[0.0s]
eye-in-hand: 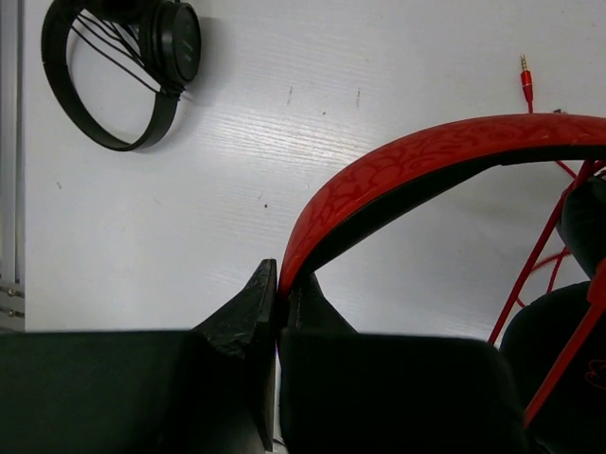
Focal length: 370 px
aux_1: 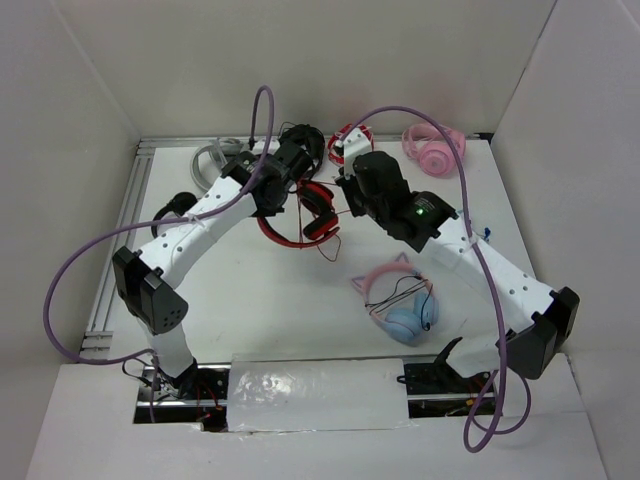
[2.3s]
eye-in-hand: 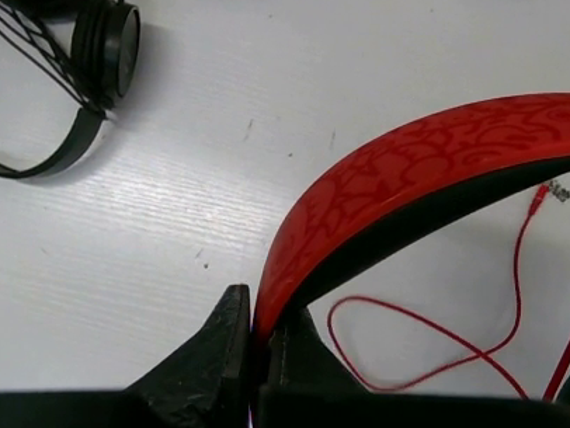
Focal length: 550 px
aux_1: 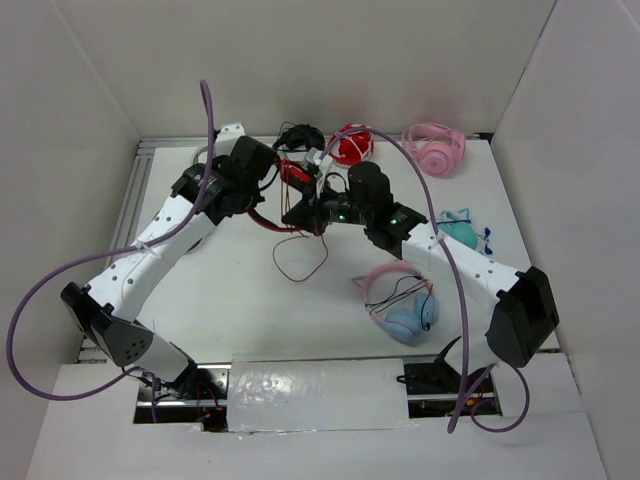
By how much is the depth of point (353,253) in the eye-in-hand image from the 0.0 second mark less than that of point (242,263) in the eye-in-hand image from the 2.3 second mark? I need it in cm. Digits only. 5.5
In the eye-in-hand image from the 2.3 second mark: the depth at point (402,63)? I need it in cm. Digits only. 42.9
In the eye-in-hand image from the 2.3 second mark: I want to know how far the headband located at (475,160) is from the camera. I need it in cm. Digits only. 9.3
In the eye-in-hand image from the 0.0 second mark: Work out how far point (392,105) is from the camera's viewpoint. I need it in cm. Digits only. 33.5
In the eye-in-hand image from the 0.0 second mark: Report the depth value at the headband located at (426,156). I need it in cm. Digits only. 9.6
